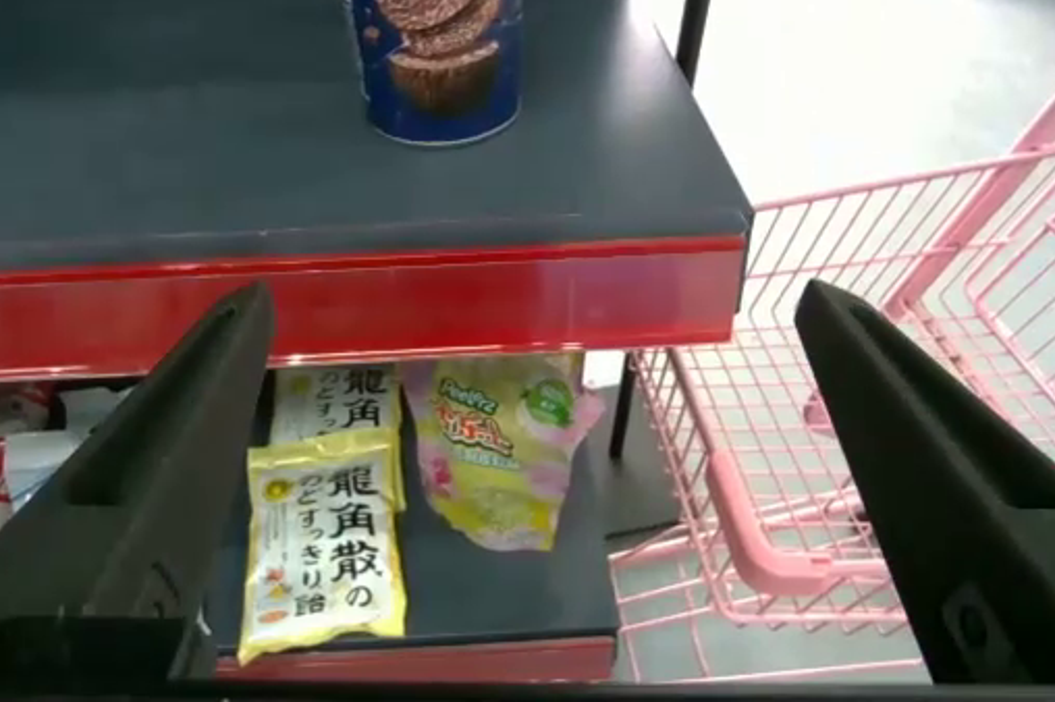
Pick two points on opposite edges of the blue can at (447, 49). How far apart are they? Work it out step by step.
Physical span ≈ 6.4 cm
Edges: (358, 49), (518, 49)
Apparent span = 518 − 358 = 160 px
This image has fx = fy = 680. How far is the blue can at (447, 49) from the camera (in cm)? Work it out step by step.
Distance = focal length × physical span / apparent span = 680 × 6.4 / 160 = 27.2 cm
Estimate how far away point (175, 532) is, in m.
0.084
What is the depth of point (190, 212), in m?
0.259
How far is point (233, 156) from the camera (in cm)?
28.7
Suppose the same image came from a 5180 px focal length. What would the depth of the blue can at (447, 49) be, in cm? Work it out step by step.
Distance = focal length × physical span / apparent span = 5180 × 6.4 / 160 = 207.2 cm
